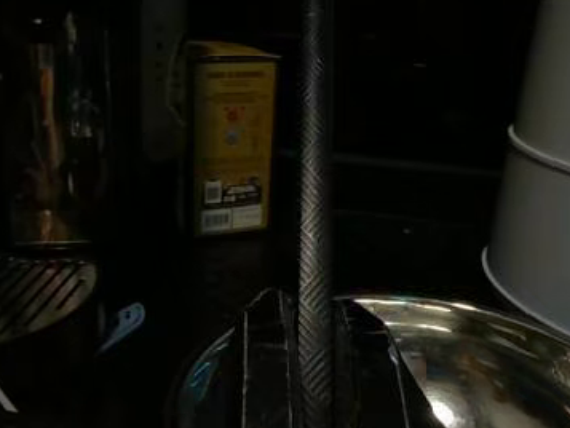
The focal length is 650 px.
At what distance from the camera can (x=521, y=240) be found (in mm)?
423

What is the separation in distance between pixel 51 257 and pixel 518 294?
0.968ft

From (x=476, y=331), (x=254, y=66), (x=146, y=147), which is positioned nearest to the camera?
(x=476, y=331)

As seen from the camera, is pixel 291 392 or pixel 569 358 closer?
pixel 291 392

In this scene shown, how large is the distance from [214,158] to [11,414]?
0.891ft

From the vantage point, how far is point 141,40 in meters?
0.392

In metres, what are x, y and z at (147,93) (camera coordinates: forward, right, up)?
(0.405, -0.085, 0.075)

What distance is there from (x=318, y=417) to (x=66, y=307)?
0.961ft

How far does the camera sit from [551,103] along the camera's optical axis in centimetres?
39.5

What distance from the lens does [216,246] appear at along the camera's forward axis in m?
0.509

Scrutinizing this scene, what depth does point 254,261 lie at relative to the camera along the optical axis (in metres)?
0.491

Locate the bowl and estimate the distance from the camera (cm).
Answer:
[537, 396], 24.6 cm

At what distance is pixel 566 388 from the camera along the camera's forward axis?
0.244 m

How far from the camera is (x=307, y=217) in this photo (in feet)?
0.313

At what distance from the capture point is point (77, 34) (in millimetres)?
356

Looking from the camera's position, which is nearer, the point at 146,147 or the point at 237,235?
the point at 146,147

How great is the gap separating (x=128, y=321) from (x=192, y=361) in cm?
19.2

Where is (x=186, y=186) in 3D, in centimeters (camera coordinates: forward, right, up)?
(48.4, -7.4, 2.1)
